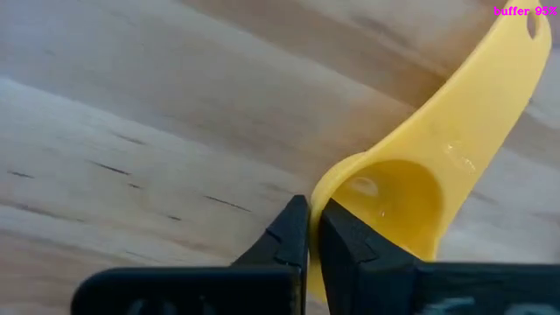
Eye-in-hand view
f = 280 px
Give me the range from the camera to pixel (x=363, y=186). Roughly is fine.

12 cm

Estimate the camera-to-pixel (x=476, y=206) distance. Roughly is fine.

14 cm

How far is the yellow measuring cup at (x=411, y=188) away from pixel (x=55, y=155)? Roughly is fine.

14 cm

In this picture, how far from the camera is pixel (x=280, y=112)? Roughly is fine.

11 cm

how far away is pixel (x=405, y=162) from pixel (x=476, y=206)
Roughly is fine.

6 cm

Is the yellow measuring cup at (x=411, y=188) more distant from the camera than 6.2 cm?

yes

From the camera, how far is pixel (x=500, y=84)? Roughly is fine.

11 cm

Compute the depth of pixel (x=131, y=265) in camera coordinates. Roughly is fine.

12 cm

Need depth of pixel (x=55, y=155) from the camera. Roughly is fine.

10 cm

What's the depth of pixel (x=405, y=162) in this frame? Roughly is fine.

11 cm

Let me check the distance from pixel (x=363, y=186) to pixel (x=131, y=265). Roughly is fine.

10 cm

